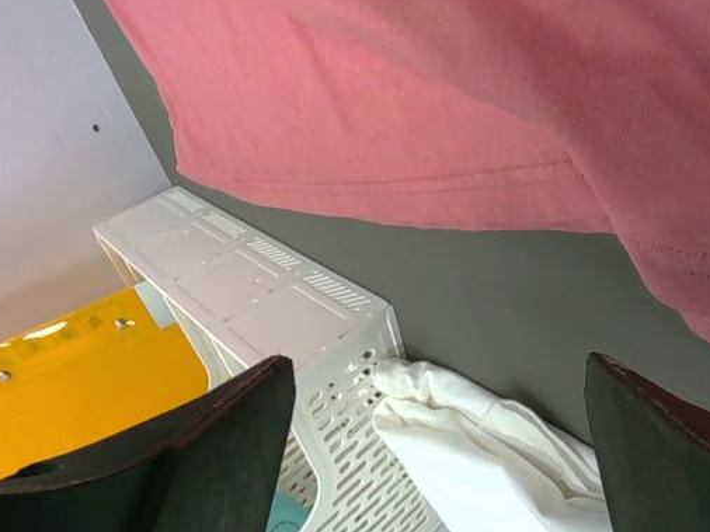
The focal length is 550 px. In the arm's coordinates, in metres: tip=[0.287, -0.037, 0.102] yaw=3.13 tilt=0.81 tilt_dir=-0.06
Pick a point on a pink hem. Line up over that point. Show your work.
Pink hem: pixel (540, 100)
Spot straight below the gripper: (607, 236)
Error right in the picture ≈ -0.019 m
Error up in the picture ≈ 0.051 m
Picture right, in the arm's axes = (cos(yaw), sin(yaw)) = (cos(3.13), sin(3.13)) = (-1.000, 0.012)
Picture up, in the arm's axes = (-sin(yaw), cos(yaw)) = (-0.012, -1.000)
Move = error right × picture right + error up × picture up = -0.019 × (-1.000, 0.012) + 0.051 × (-0.012, -1.000) = (0.018, -0.051) m
New position = tip + move = (0.287, -0.037) + (0.018, -0.051) = (0.305, -0.088) m
Length of the move = √(0.018² + (-0.051)²) = 0.054 m
Lined up already (within 0.02 m)? 0.054 ≥ 0.02, so no
